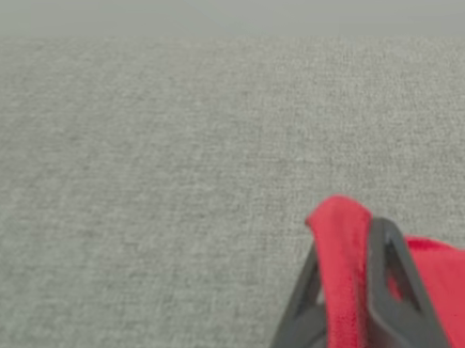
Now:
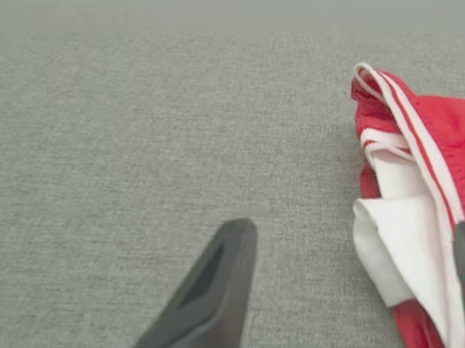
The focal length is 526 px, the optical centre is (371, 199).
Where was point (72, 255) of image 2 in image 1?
out of view
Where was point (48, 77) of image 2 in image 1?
out of view
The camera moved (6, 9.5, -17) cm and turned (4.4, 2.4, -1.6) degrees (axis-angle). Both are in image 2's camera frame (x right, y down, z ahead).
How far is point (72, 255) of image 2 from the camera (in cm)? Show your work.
In image 1: out of view, so can't triangulate
Depth by eye ≈ 18.2 cm
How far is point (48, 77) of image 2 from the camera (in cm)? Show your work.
In image 1: out of view, so can't triangulate
Depth by eye ≈ 28.0 cm
